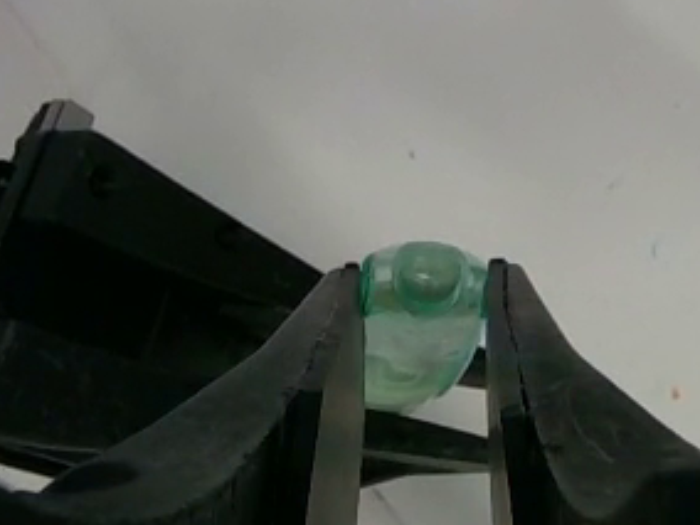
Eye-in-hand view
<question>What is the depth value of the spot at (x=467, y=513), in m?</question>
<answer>0.034 m.</answer>
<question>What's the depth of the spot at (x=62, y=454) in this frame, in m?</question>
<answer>0.224 m.</answer>
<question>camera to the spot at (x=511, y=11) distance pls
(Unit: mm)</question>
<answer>477 mm.</answer>
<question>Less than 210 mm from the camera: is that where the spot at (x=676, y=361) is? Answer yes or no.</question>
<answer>No.</answer>
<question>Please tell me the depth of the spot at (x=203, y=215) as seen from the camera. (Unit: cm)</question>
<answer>23.7 cm.</answer>
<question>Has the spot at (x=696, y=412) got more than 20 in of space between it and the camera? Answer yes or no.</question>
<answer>No.</answer>
